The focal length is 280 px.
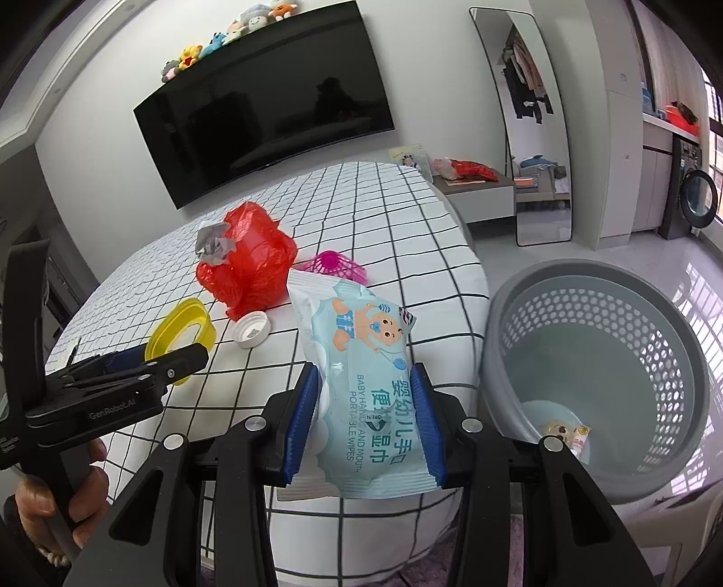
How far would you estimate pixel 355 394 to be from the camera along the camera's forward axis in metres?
0.11

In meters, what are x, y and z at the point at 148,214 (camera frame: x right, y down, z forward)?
(-1.548, -0.674, 1.476)

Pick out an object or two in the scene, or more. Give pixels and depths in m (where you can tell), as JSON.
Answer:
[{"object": "grey basket", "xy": [597, 389]}, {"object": "wipes pack", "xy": [362, 389], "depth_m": 0.108}]

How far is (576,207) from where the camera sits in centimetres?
125.7

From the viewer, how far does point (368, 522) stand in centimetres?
11.4

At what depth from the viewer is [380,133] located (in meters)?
1.27

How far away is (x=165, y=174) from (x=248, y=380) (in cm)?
178.7

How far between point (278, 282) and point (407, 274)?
129mm

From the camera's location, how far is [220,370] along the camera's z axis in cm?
22.9

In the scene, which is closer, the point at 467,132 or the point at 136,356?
the point at 136,356

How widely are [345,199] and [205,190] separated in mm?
1392

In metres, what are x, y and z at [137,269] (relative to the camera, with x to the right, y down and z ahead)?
(-0.686, -0.118, 0.633)

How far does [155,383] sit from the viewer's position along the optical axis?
0.10 m

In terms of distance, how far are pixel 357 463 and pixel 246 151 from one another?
63.52 inches

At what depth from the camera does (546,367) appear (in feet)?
1.11

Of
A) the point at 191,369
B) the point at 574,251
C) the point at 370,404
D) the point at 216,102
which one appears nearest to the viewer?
the point at 370,404

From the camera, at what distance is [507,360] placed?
29.6 cm

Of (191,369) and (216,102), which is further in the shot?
(216,102)
